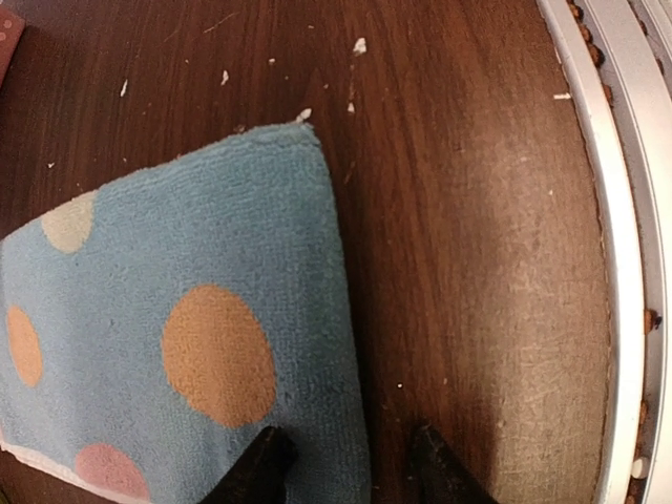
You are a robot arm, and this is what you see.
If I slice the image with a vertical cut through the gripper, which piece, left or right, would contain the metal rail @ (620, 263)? right
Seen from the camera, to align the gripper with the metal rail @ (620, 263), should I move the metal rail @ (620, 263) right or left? left
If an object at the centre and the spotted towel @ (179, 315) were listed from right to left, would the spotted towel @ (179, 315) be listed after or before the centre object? after
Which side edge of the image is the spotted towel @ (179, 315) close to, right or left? left
